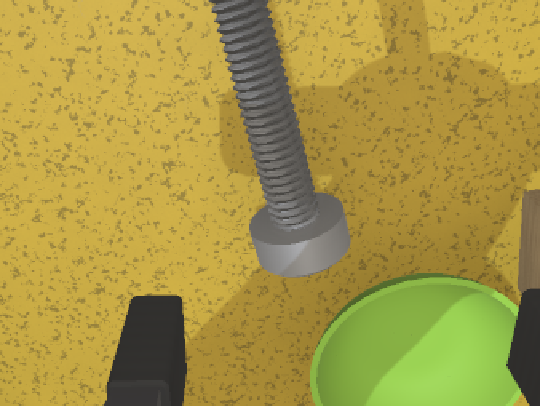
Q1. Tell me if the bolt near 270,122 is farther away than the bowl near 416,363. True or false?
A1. False.

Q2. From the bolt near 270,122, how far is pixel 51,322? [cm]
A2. Approx. 15 centimeters.

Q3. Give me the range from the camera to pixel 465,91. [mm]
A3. Approx. 233 millimeters.

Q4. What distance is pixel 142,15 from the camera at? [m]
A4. Approx. 0.21 meters.

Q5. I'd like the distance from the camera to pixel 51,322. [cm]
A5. Approx. 27 centimeters.

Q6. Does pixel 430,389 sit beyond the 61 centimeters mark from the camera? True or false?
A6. False.

